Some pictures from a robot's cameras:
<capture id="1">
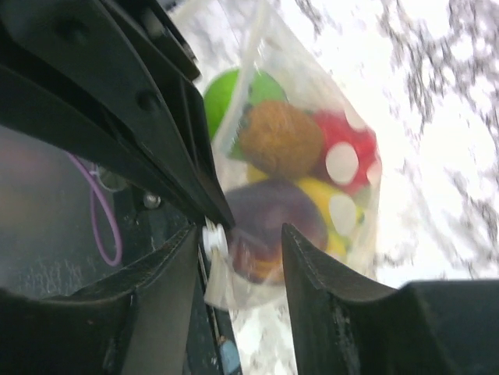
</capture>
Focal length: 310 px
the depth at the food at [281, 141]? 20.0 cm
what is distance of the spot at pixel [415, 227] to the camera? 32.8 cm
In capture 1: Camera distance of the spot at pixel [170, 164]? 12.8 cm
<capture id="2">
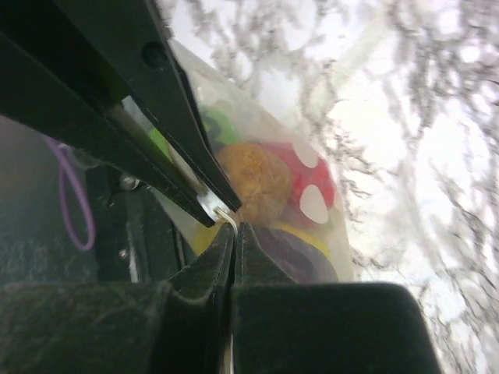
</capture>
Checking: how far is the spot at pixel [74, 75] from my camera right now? 8.8 cm
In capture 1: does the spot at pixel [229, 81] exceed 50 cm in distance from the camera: No
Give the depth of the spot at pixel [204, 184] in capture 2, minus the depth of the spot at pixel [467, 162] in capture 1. -18.6 cm
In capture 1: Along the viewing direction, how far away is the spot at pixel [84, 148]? 11.3 cm
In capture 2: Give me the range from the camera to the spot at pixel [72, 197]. 44.8 cm
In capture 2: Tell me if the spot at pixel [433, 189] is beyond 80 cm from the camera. No
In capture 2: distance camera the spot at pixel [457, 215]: 31.3 cm
